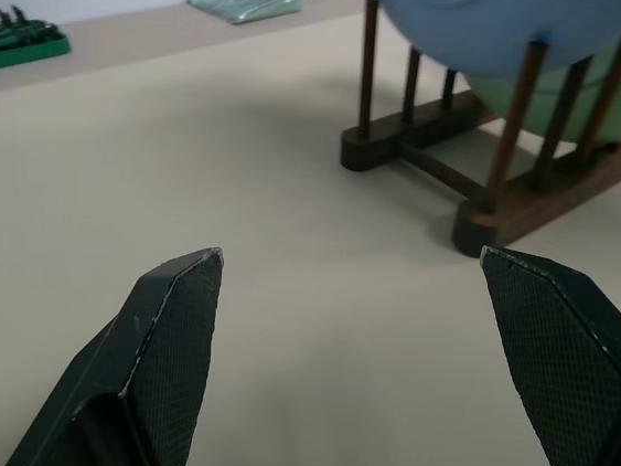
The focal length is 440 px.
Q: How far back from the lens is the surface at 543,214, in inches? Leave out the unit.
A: 8.8
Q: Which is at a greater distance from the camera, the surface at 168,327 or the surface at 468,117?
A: surface at 468,117
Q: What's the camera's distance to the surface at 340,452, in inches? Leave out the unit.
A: 4.7
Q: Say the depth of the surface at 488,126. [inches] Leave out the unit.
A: 12.3
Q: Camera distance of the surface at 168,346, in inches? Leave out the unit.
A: 2.7
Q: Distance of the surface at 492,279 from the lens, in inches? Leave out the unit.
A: 3.9
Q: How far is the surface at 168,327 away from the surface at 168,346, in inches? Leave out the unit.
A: 0.1
